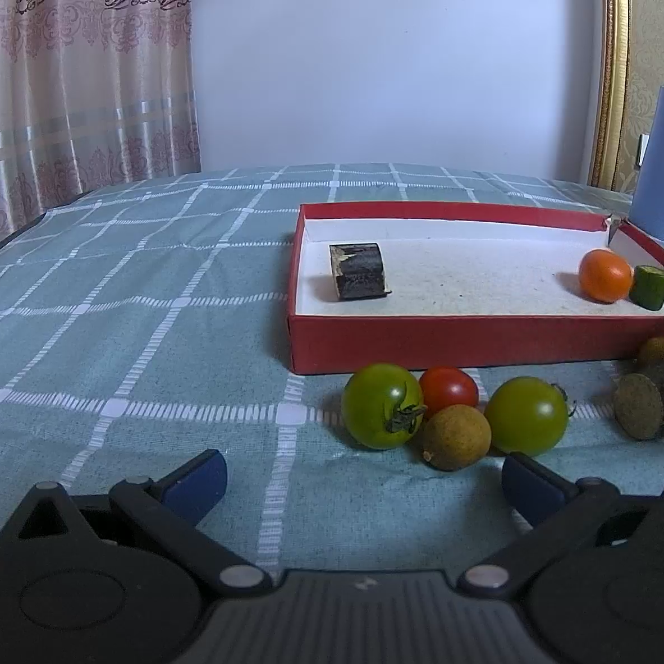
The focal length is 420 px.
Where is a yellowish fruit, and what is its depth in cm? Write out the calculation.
Pixel: (456, 436)
Edge pixels: (421, 454), (487, 421)
Apparent size = √((487 − 421)² + (454 − 421)²) = 74 px
Real size ≈ 2.8 cm
Depth = focal length × real size ÷ apparent size = 420 × 2.8 ÷ 74 = 15.9 cm
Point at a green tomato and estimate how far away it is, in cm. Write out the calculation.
Pixel: (384, 406)
Edge pixels: (373, 364), (391, 447)
Apparent size = √((391 − 373)² + (447 − 364)²) = 85 px
Real size ≈ 3.3 cm
Depth = focal length × real size ÷ apparent size = 420 × 3.3 ÷ 85 = 16.3 cm
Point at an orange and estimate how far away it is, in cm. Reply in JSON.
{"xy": [605, 274], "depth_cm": 26.6}
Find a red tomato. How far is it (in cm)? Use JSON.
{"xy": [447, 386], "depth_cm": 17.0}
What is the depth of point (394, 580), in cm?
6.1
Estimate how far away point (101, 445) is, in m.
0.155
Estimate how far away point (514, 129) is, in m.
0.980
